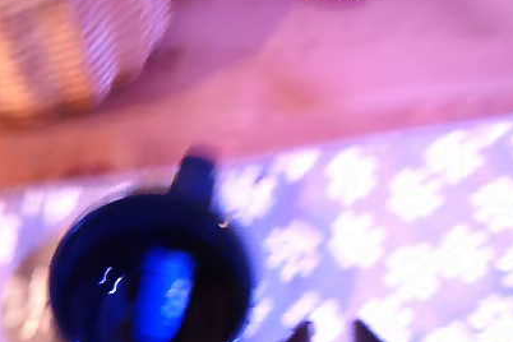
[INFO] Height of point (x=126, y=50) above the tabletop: 49 millimetres.
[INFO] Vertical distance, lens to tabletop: 327 millimetres.
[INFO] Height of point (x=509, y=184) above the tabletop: 0 millimetres.
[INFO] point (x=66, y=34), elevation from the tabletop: 84 millimetres.
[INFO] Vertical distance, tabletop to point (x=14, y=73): 68 millimetres.
